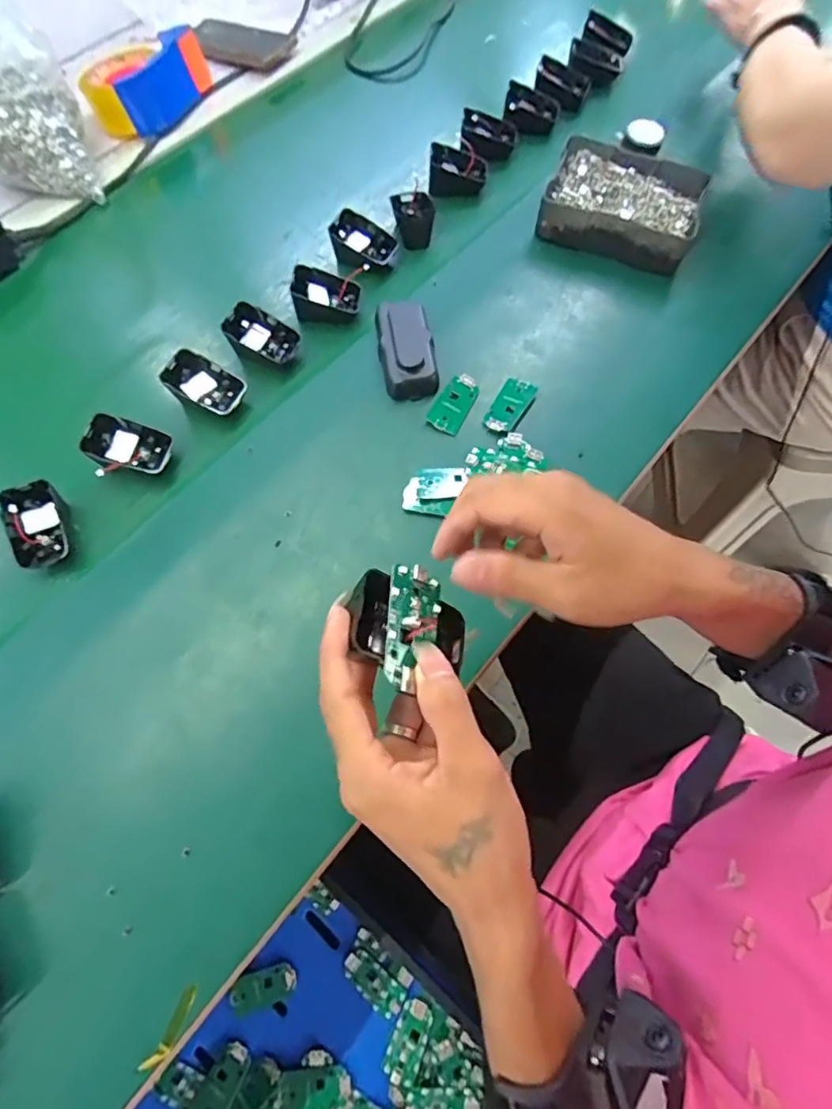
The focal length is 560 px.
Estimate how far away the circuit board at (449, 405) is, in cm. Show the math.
Edge pixels: (468, 376), (437, 432)
Physical size ≈ 5.9 cm
Apparent size = √((468 − 437)² + (432 − 376)²) = 64 px
Depth = focal length × physical size / apparent size = 560 × 5.9 / 64 = 51.6 cm
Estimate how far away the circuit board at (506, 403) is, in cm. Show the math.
Edge pixels: (525, 381), (493, 434)
Physical size ≈ 5.7 cm
Apparent size = √((525 − 493)² + (434 − 381)²) = 62 px
Depth = focal length × physical size / apparent size = 560 × 5.7 / 62 = 51.5 cm
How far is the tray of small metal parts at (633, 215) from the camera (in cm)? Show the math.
Edge pixels: (546, 186), (697, 232)
Physical size ≈ 17.1 cm
Apparent size = √((697 − 546)² + (232 − 186)²) = 158 px
Depth = focal length × physical size / apparent size = 560 × 17.1 / 158 = 60.6 cm
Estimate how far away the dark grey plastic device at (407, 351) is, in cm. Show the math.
Edge pixels: (399, 302), (413, 401)
Physical size ≈ 9.5 cm
Apparent size = √((413 − 399)² + (401 − 302)²) = 100 px
Depth = focal length × physical size / apparent size = 560 × 9.5 / 100 = 53.2 cm
